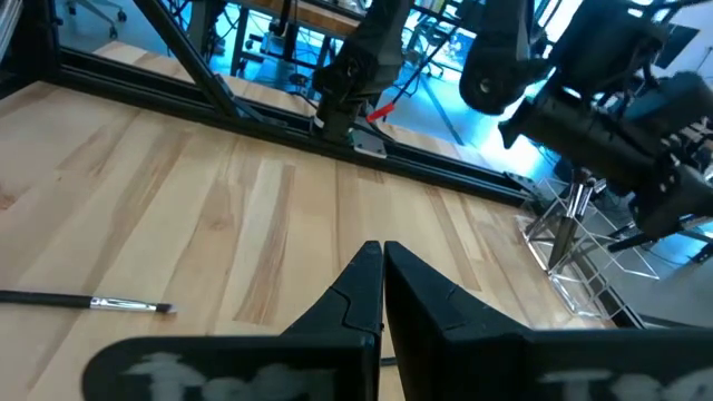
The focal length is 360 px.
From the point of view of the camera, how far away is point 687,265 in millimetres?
2722

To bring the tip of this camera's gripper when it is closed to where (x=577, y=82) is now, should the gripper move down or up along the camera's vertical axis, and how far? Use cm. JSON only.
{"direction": "up", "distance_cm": 12.1}

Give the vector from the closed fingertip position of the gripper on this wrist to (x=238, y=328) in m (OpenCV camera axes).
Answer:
(-0.097, 0.080, 0.161)

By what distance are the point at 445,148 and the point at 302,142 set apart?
282 millimetres

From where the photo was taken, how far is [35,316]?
22.9 centimetres

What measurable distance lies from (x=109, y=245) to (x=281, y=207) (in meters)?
0.161

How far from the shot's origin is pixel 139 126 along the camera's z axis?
423mm

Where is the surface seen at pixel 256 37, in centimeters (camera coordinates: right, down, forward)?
(-77.0, -125.5, 284.9)

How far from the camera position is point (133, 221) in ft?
1.030

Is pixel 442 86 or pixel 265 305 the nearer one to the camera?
pixel 265 305

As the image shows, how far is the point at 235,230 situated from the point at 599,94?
35.8cm

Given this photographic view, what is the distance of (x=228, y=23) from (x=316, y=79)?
6.967 feet

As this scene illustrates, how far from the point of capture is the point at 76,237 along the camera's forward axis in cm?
28.2

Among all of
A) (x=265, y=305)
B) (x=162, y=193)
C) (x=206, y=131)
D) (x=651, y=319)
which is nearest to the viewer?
(x=265, y=305)

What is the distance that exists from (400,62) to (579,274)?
35.3 cm

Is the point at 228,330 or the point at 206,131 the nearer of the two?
the point at 228,330

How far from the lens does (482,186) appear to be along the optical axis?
1.868ft

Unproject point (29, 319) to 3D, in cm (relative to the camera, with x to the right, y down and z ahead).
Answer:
(-20.6, 7.8, 22.7)

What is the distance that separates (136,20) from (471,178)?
10.386 ft

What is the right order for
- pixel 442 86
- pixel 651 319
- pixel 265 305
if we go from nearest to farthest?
pixel 265 305, pixel 651 319, pixel 442 86

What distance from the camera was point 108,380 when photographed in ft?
0.113

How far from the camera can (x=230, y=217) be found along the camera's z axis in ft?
1.172

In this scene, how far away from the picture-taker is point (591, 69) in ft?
1.031

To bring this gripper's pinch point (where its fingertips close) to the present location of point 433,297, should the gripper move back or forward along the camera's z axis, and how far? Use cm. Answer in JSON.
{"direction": "back", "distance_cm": 3.9}

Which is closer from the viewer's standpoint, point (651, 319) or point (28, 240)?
point (28, 240)

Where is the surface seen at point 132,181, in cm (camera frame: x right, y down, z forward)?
(-21.6, -1.5, 35.0)

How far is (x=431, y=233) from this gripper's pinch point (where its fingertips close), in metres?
0.355
